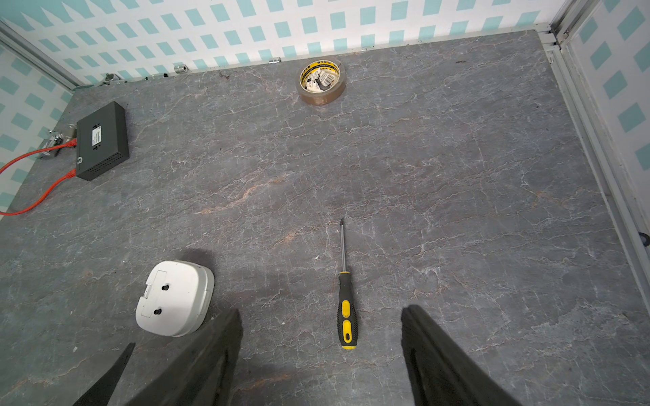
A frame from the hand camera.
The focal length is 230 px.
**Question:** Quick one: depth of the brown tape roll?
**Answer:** 0.448 meters.

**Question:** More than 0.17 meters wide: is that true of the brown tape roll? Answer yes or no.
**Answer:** No.

